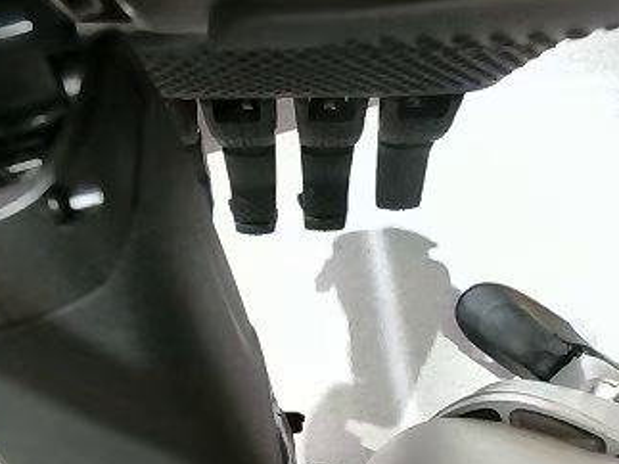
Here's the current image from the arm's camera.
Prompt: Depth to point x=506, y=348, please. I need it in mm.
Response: ~595 mm

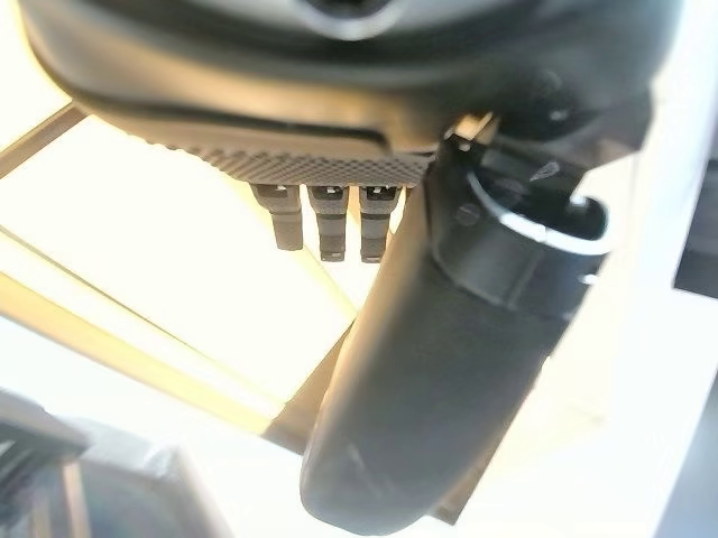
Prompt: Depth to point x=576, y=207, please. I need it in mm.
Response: ~56 mm

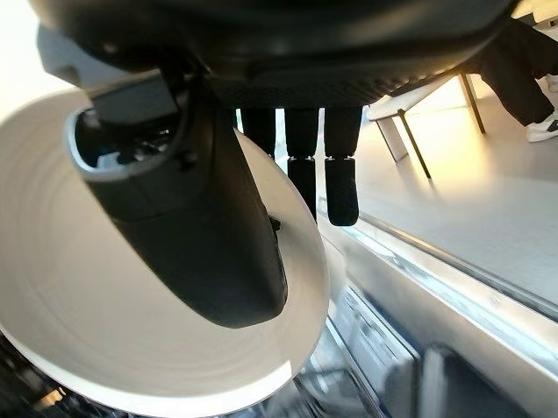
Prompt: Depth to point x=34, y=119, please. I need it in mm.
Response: ~91 mm

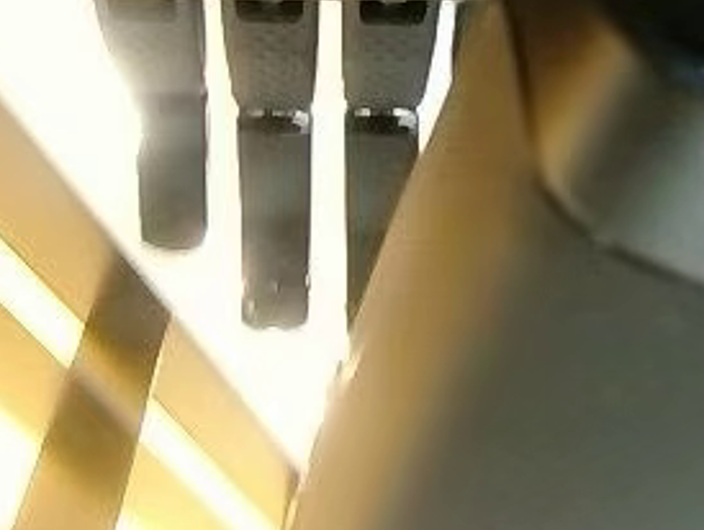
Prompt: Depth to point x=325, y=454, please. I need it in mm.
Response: ~78 mm

